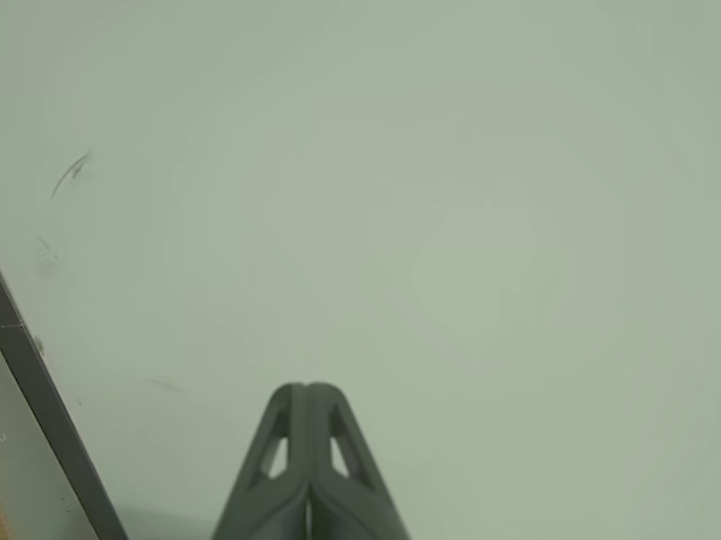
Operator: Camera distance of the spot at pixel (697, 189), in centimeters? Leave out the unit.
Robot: 51.5
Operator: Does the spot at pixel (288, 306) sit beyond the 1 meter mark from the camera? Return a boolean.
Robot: False
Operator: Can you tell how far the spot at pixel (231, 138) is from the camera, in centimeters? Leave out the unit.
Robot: 52.7
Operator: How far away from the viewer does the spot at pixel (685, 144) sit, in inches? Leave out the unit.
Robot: 19.7
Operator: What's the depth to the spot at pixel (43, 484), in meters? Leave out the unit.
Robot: 0.691
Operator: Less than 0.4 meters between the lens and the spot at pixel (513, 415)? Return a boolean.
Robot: False
